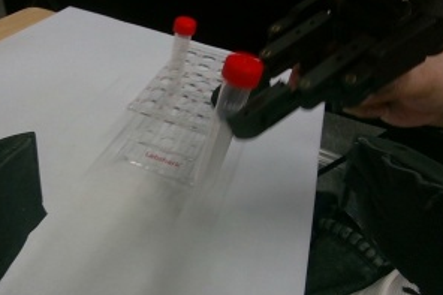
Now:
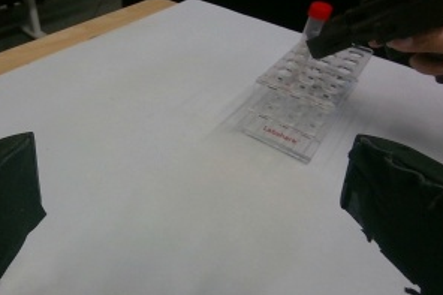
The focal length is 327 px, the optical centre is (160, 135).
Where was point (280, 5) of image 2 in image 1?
[168, 5]
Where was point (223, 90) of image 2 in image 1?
[105, 112]
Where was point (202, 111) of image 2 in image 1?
[82, 141]
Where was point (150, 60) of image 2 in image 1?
[21, 86]
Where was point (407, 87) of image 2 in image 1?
hidden
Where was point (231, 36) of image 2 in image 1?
[112, 48]
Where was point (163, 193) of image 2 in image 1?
[37, 254]
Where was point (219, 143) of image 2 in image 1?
[101, 176]
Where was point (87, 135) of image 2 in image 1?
out of view
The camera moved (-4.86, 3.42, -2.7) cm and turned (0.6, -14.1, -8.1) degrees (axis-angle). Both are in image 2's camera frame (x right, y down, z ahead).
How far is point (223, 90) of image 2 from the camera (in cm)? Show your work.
Same point in image 1: (105, 112)
Lens distortion: small
Without the rotation = (105, 112) rotated by (-0.6, 14.1, 8.1) degrees = (189, 114)
Disparity in x = 189 - 223 = -34 px
Pixels from centre = 189 - 160 = 29 px
Depth = (focal length · move right - pixels from centre · move ahead) / disparity = (327 · (-4.86) - 29 · (-2.7)) / (-34) = (-1589.22 - (-78.3)) / (-34) = -1510.92 / (-34) = 44.4 cm
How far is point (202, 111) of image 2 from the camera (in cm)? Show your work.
Same point in image 1: (82, 141)
Lens distortion: small
Without the rotation = (82, 141) rotated by (-0.6, 14.1, 8.1) degrees = (163, 139)
Disparity in x = 163 - 202 = -39 px
Pixels from centre = 163 - 160 = 3 px
Depth = (focal length · move right - pixels from centre · move ahead) / disparity = (327 · (-4.86) - 3 · (-2.7)) / (-39) = (-1589.22 - (-8.1)) / (-39) = -1581.12 / (-39) = 40.5 cm
